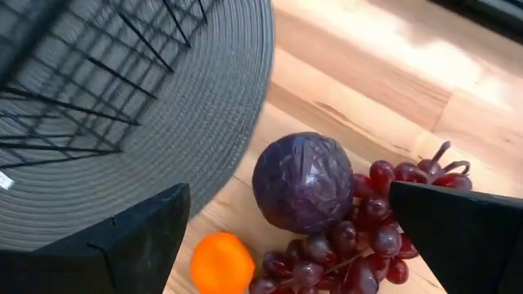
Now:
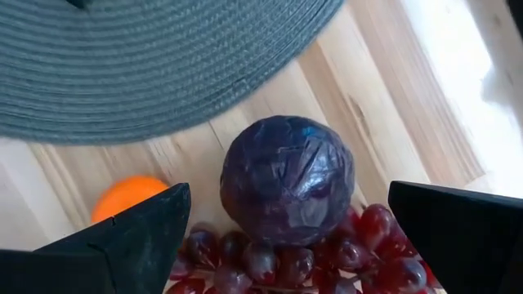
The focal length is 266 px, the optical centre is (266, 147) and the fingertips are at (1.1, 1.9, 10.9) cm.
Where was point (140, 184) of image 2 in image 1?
[209, 241]
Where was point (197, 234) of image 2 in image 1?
[267, 256]
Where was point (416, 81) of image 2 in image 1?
[354, 62]
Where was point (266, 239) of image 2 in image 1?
[308, 227]
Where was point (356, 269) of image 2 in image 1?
[389, 216]
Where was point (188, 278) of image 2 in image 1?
[279, 291]
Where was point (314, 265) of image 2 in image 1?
[356, 230]
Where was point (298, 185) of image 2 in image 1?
[302, 178]
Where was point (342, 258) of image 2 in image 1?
[375, 214]
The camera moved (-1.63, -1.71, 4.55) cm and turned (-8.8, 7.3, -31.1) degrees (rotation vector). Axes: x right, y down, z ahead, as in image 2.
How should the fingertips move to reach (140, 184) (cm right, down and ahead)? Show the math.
Match in image 1: (209, 241)
Lens distortion: small
Corrected for the turn = (209, 241) rotated by (8.8, -7.3, 31.1) degrees = (146, 150)
Disparity in y = 150 - 184 = -34 px
Pixels from centre = 150 - 147 = 3 px
Depth = (focal length · move down - pixels from centre · move ahead) / disparity = (266 · (-1.71) - 3 · 4.55) / (-34) = (-454.86 - 13.65) / (-34) = -468.51 / (-34) = 13.8 cm
Right of the camera = (x - centre x) · depth / focal length = (140 - 266) · 13.8 / 266 = -6.5 cm
Down from the camera = (y - centre y) · depth / focal length = (184 - 147) · 13.8 / 266 = 1.9 cm
Offset = (right, down, depth) - fingertips = (-6.5, 1.9, 13.8) - (1.1, 1.9, 10.9) = (-7.6, 0.0, 2.9) cm
Would closing now pinch that exact spot? no
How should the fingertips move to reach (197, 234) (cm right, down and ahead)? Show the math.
Match in image 1: (267, 256)
Lens distortion: small
Corrected for the turn = (267, 256) rotated by (8.8, -7.3, 31.1) degrees = (191, 191)
Disparity in y = 191 - 234 = -43 px
Pixels from centre = 191 - 147 = 44 px
Depth = (focal length · move down - pixels from centre · move ahead) / disparity = (266 · (-1.71) - 44 · 4.55) / (-43) = (-454.86 - 200.2) / (-43) = -655.06 / (-43) = 15.2 cm
Right of the camera = (x - centre x) · depth / focal length = (197 - 266) · 15.2 / 266 = -3.9 cm
Down from the camera = (y - centre y) · depth / focal length = (234 - 147) · 15.2 / 266 = 5.0 cm
Offset = (right, down, depth) - fingertips = (-3.9, 5.0, 15.2) - (1.1, 1.9, 10.9) = (-5.0, 3.1, 4.3) cm
Would closing now pinch that exact spot? no
